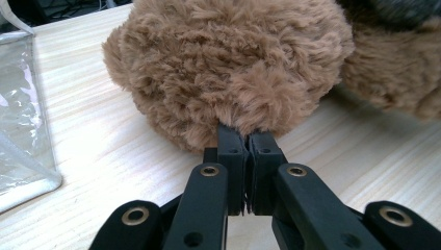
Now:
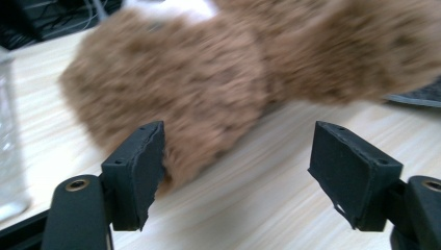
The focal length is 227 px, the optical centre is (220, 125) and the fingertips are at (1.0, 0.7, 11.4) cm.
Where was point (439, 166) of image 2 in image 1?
out of view
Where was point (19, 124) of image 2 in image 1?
[45, 99]
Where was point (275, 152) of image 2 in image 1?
[323, 138]
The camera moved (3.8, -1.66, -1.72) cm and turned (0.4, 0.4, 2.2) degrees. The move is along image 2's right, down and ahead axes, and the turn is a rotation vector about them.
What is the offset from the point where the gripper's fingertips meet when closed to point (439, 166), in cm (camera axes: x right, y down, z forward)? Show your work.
Same point in image 1: out of view, so can't triangulate
Estimated depth ≈ 18.6 cm
Right of the camera ≈ 18.1 cm
Down from the camera ≈ 3.4 cm
From the fingertips = (right, down, depth) - fingertips = (18.1, 3.4, 18.6) - (1.0, 0.7, 11.4) = (17.1, 2.7, 7.2) cm
If I closed now, would that point be between the fingertips? no
